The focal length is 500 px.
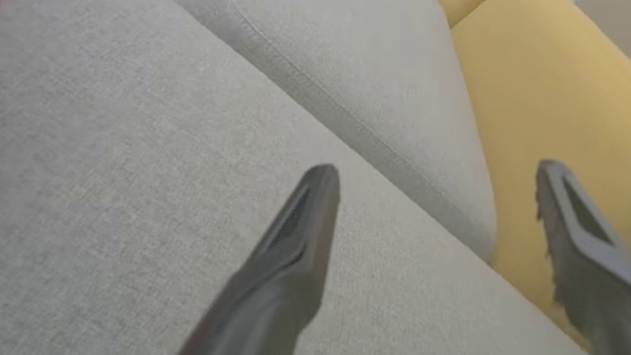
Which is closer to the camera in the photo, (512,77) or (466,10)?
(512,77)

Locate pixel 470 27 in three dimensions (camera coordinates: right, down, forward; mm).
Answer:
(478, -471, 1485)

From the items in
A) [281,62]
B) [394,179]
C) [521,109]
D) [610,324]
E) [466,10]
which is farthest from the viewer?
[466,10]

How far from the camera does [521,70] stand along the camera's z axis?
1097 mm

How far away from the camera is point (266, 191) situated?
1.125 ft

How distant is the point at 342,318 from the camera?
0.317 m

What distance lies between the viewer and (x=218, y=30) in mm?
578

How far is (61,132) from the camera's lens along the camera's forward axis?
0.880ft

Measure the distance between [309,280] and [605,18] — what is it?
1.809 m

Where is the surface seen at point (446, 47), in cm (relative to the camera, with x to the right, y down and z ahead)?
(30.7, -31.1, 115.2)

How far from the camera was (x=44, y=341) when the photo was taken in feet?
0.694

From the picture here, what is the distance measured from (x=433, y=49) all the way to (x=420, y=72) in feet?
0.699

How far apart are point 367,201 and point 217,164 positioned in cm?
15.0

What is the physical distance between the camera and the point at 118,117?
0.977 feet

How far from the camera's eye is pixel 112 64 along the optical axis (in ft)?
1.049

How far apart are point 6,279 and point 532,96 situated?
3.257 feet

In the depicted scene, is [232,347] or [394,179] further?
[394,179]

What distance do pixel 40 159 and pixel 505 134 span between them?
0.897 metres

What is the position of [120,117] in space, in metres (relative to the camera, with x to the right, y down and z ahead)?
(-0.103, -0.033, 0.299)

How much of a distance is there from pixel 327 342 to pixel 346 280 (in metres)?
0.051

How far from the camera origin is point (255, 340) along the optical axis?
74mm

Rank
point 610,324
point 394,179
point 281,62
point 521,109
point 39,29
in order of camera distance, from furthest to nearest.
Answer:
point 521,109, point 394,179, point 281,62, point 39,29, point 610,324
